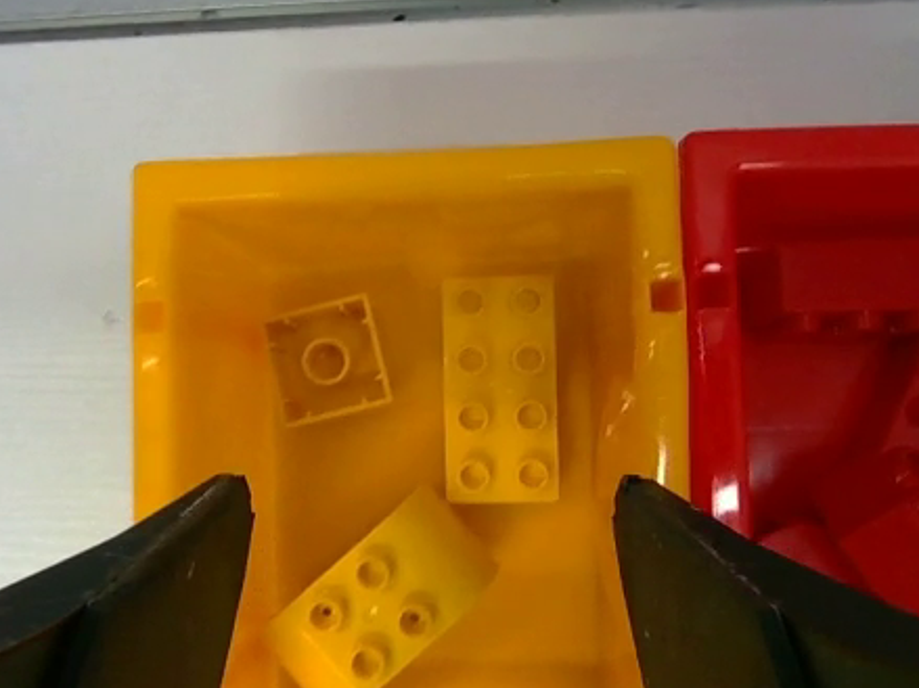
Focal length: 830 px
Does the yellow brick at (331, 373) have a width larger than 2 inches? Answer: No
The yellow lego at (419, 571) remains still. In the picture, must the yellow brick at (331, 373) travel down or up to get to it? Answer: Down
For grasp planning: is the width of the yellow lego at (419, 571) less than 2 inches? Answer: Yes
